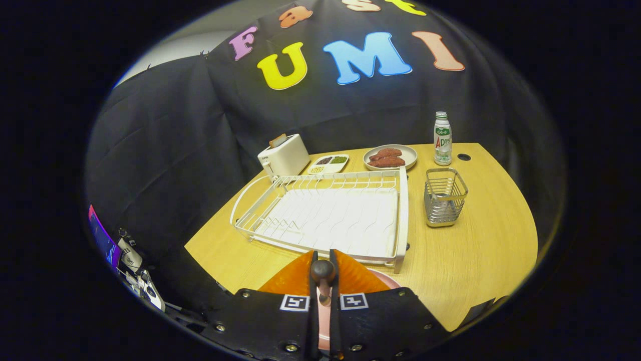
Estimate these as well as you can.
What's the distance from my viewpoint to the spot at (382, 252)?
0.258 m
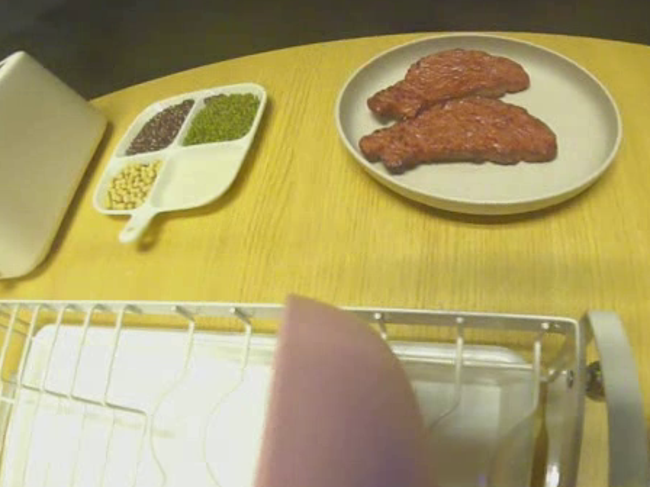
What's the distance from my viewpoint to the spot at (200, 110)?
0.413 m
